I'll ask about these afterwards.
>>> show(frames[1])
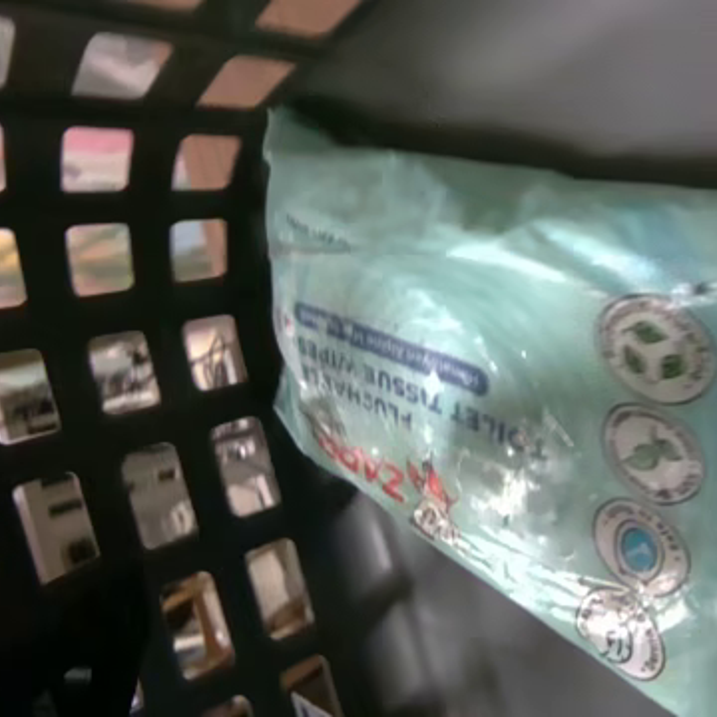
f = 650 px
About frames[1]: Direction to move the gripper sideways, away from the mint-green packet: left.
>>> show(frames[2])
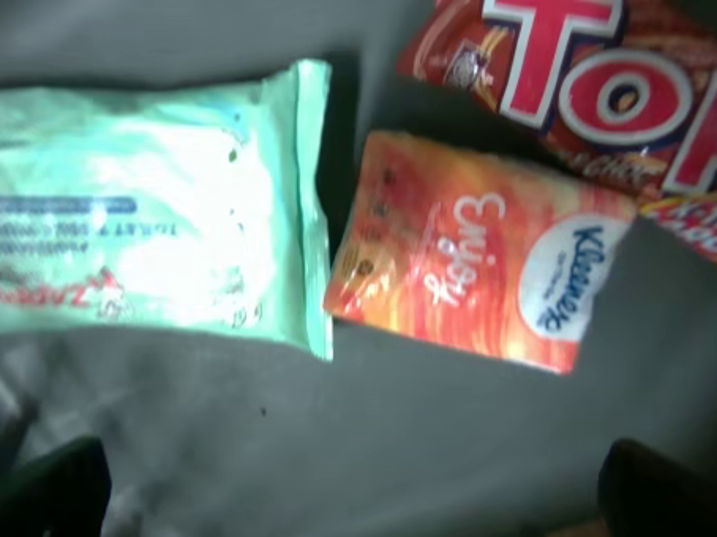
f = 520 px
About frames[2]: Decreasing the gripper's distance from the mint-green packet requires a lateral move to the left.
